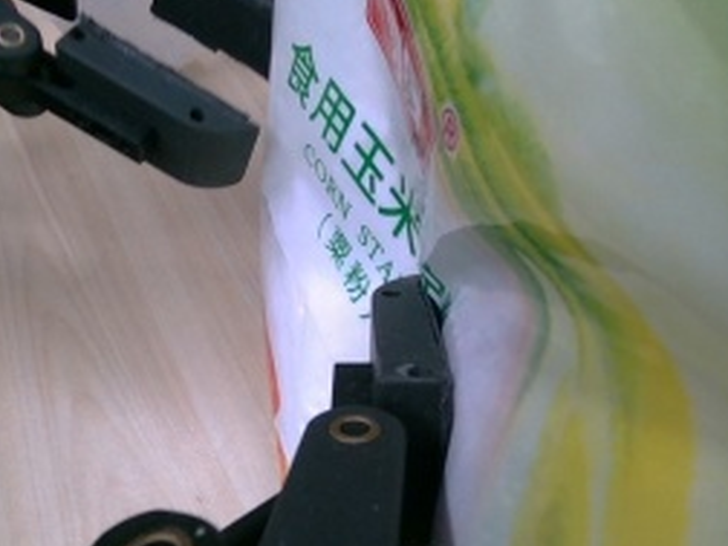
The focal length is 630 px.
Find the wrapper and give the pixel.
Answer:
[680, 281]

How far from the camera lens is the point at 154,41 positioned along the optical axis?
29.3 cm

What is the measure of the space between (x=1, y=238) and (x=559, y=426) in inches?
11.22

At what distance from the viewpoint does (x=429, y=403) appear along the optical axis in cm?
7.8

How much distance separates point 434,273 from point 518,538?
0.04 meters

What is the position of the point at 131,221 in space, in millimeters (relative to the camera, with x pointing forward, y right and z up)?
(269, -100, 22)

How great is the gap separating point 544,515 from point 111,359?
20.5 centimetres

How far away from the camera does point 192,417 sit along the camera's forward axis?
0.708ft

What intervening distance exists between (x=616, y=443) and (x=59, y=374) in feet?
0.74

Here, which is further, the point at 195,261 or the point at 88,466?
the point at 195,261

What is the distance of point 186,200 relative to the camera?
0.27 m

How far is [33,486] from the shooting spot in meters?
0.22

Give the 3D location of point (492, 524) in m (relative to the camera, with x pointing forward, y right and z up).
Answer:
(0.069, 0.014, -0.028)

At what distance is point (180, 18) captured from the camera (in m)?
0.15

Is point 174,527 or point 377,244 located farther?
point 377,244

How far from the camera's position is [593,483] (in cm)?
6.3

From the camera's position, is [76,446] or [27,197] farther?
[27,197]

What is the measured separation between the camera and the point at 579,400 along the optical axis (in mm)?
66
